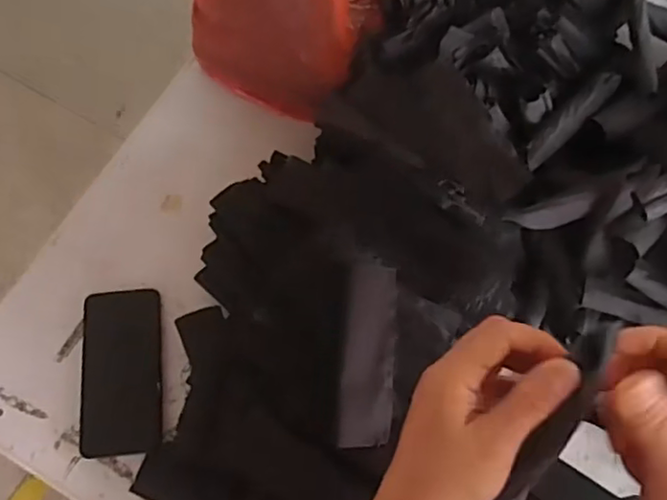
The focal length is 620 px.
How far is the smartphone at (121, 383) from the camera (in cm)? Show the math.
Opposite edges: (121, 291), (121, 455)
Actual size across the view ≈ 16.9 cm
Size in pixels = 455 - 291 = 164 px
Depth = focal length * actual size / size in pixels = 620 * 16.9 / 164 = 63.9 cm
